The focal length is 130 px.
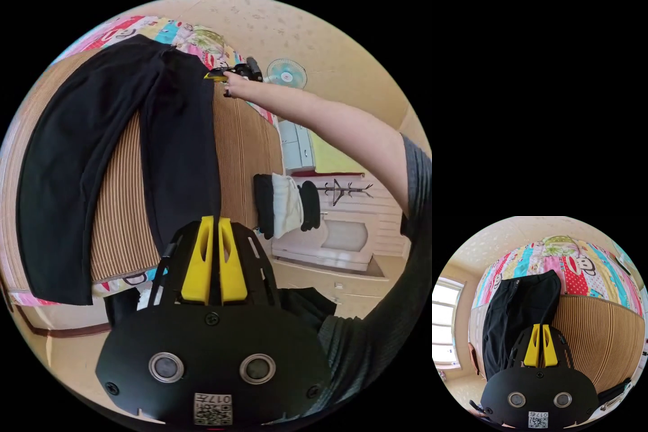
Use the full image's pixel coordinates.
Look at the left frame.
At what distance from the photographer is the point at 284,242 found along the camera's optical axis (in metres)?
2.114

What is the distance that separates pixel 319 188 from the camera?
149.6 centimetres

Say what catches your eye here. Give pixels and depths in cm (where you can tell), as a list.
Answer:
- striped bamboo mat (119, 216): 22.7 cm
- white door (346, 238)
- fan (286, 73)
- black pants (175, 149): 26.9 cm
- cabinet (295, 147): 137.1 cm

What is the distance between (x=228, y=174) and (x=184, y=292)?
475 millimetres

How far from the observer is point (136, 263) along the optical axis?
0.827ft

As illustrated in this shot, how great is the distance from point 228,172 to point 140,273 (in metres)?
0.447

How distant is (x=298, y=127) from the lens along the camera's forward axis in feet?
4.130

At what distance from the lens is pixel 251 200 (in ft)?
1.959

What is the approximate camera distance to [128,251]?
0.240m

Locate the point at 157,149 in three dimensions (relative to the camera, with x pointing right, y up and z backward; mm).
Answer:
(-148, 170, -259)

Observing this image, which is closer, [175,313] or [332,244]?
[175,313]

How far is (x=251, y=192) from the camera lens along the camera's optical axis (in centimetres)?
59.3

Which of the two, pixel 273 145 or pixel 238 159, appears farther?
pixel 273 145

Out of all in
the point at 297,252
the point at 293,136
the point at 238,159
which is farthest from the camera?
the point at 297,252

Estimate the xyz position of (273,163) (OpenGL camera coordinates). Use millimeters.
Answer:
(363, 375, -762)

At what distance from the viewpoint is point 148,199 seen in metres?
0.262

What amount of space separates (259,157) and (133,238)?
0.695 m

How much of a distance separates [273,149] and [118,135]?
2.976 ft
